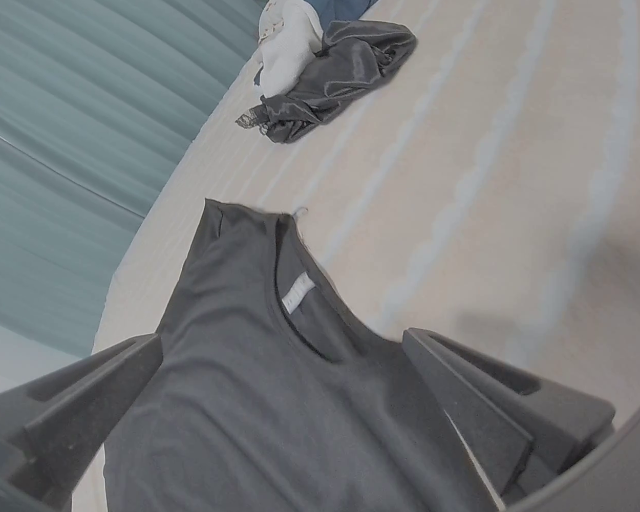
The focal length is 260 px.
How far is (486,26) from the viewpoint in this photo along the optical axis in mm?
173

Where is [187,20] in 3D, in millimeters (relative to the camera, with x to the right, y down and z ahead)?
(-693, -1272, 977)

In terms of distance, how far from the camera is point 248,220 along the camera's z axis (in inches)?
12.02

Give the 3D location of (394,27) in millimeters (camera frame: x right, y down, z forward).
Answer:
(98, -254, 235)

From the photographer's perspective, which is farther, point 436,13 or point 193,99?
point 193,99

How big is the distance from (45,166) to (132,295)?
1242 mm

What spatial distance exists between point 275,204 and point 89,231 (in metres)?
1.780

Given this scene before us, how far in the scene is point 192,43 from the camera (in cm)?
106.3

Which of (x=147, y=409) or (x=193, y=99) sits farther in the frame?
(x=193, y=99)

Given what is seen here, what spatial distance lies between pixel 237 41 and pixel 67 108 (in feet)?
3.551

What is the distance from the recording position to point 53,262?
132.7 centimetres

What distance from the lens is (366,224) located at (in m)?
0.211

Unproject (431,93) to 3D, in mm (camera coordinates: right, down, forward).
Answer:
(105, -137, 203)

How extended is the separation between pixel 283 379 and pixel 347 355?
0.208 ft

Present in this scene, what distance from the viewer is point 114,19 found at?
2.521 feet

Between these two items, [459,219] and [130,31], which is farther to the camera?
[130,31]

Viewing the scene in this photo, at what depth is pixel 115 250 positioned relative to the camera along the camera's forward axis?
4.970ft

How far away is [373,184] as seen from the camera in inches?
8.66

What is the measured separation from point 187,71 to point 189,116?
270 mm

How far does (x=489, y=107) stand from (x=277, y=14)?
3.288ft

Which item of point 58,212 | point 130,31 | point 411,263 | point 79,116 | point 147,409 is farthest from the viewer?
point 58,212

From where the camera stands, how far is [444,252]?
16.0 centimetres

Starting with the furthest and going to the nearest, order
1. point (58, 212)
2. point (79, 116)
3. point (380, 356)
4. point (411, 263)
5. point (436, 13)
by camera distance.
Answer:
point (58, 212)
point (79, 116)
point (436, 13)
point (411, 263)
point (380, 356)
